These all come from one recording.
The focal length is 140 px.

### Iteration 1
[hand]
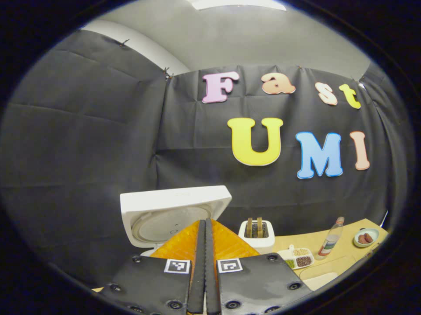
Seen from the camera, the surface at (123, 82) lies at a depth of 71 cm.
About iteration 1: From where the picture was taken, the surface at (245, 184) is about 78 cm away.

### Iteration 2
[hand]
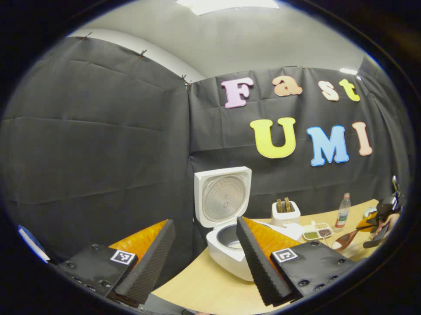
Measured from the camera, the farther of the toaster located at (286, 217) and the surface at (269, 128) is the surface at (269, 128).
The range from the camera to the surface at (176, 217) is 95 cm.

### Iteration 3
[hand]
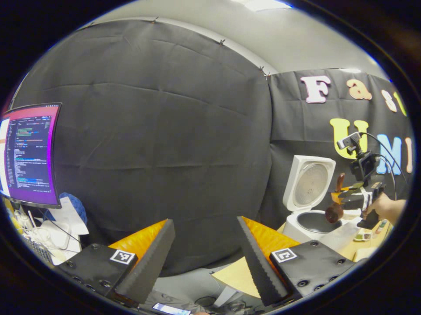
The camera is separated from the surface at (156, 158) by 61 cm.

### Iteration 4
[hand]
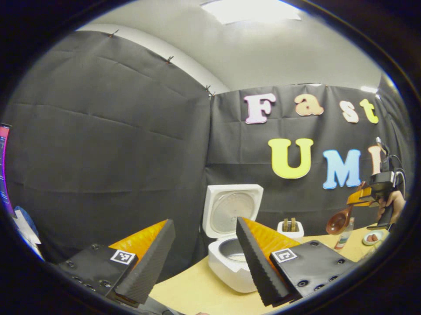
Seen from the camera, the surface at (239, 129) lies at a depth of 117 cm.
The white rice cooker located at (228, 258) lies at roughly 35 cm from the camera.
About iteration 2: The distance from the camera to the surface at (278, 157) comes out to 90 cm.

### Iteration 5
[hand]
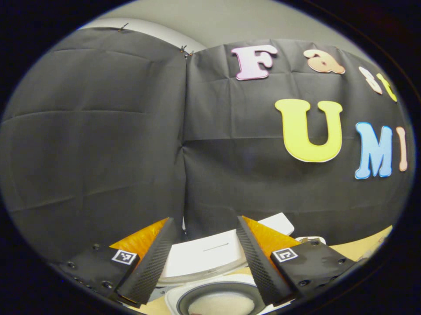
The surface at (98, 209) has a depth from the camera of 43 cm.

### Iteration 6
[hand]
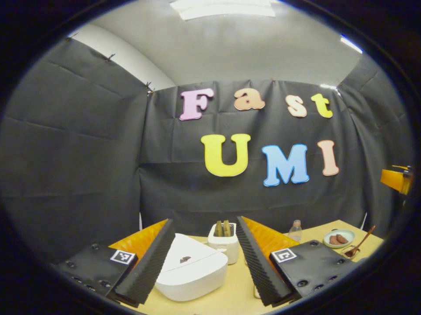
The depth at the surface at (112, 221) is 70 cm.
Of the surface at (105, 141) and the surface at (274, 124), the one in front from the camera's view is the surface at (105, 141).
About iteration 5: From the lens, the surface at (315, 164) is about 48 cm away.
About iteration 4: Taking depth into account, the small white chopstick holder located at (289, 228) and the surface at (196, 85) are 155 cm apart.
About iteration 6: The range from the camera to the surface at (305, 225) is 69 cm.
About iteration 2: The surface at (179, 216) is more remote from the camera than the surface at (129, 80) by 24 cm.
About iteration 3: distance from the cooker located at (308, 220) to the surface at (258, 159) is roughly 71 cm
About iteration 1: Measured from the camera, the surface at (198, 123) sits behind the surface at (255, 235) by 52 cm.
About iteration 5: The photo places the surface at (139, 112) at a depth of 61 cm.
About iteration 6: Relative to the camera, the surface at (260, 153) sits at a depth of 90 cm.
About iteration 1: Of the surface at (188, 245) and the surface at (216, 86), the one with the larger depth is the surface at (216, 86).
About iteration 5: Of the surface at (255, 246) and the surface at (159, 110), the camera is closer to the surface at (255, 246).
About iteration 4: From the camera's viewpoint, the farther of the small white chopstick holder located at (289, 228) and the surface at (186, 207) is the surface at (186, 207).
